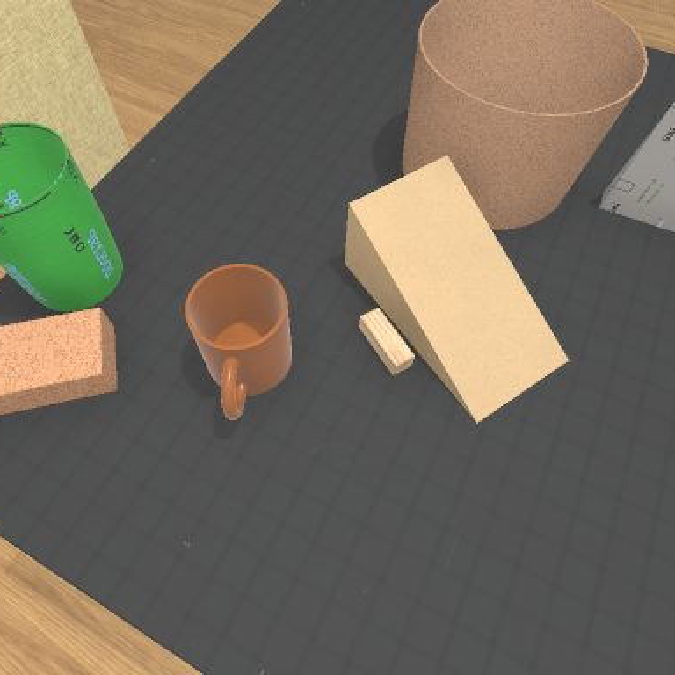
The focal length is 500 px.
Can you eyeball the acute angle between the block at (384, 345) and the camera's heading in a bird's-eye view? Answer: 35°.
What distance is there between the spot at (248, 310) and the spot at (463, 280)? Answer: 19.1 cm.
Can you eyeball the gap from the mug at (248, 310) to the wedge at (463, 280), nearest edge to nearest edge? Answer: 9.2 cm.
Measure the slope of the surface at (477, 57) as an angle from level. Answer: 88°.
